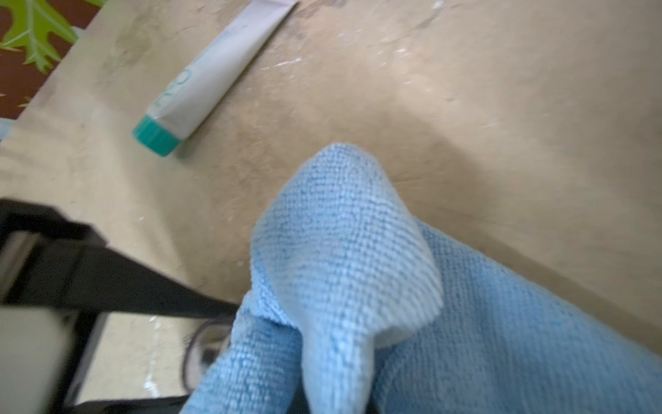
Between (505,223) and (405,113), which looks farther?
(405,113)

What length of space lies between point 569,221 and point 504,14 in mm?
110

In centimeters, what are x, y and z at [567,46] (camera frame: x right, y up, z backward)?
(11.9, 7.4, -11.5)

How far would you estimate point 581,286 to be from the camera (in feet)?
0.309

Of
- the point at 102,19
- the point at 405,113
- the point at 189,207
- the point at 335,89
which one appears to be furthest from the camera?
the point at 102,19

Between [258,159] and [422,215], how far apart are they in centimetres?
11.6

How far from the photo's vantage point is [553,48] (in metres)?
0.117

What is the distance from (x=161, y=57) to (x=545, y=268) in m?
0.354

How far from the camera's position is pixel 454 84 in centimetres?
13.0

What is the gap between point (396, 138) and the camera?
13.5 cm

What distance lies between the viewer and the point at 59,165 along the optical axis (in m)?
0.273

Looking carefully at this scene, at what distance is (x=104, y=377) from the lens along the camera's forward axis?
172mm

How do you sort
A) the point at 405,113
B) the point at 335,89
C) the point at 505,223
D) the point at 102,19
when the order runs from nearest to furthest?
the point at 505,223, the point at 405,113, the point at 335,89, the point at 102,19

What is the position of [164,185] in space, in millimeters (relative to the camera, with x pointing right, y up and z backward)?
(-141, 16, -198)

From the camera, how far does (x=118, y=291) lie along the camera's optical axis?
0.085 m

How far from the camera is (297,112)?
16.5cm

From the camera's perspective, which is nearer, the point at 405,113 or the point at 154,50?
the point at 405,113

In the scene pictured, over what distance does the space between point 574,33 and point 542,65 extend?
0.067 feet

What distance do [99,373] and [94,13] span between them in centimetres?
49.2

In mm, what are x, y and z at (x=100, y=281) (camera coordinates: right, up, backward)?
(-82, -25, -83)

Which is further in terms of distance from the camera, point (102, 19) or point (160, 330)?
point (102, 19)

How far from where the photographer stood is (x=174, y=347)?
0.513 feet
